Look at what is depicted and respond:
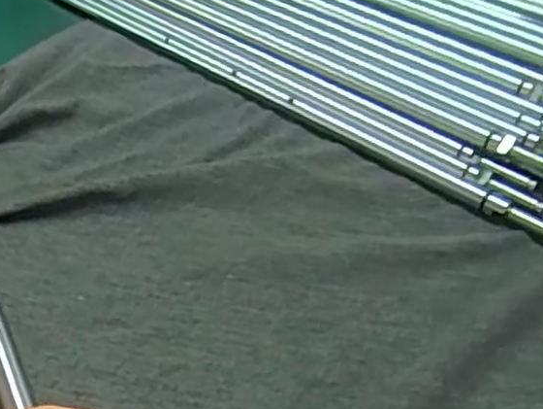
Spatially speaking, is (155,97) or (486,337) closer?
(486,337)

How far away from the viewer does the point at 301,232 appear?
0.219 metres

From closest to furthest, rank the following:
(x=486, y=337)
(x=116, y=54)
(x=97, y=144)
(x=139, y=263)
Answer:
(x=486, y=337), (x=139, y=263), (x=97, y=144), (x=116, y=54)

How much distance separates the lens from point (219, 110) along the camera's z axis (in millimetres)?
264

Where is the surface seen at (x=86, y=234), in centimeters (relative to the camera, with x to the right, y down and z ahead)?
(-6.0, 1.0, 21.9)

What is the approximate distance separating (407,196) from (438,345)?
61mm

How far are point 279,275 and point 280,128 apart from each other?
0.238 ft

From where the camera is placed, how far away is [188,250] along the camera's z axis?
21.3 centimetres

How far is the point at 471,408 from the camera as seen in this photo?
0.174 metres

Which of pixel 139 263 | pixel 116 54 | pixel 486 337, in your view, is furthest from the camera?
pixel 116 54

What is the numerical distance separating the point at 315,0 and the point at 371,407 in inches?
12.63

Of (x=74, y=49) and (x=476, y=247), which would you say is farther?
(x=74, y=49)

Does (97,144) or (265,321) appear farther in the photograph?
(97,144)

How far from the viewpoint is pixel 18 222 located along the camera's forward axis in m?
0.222

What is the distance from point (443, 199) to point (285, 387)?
0.087 metres

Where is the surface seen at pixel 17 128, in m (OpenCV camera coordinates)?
(-0.096, -0.029, 0.254)

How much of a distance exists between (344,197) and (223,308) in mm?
58

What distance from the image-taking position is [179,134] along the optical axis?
25.3cm

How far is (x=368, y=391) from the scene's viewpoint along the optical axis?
6.93 inches

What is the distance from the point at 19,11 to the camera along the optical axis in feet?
1.096

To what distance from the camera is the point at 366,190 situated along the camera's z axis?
0.230 meters

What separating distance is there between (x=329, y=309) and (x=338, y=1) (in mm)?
286

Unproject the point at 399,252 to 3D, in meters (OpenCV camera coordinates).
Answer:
(0.039, 0.015, 0.209)
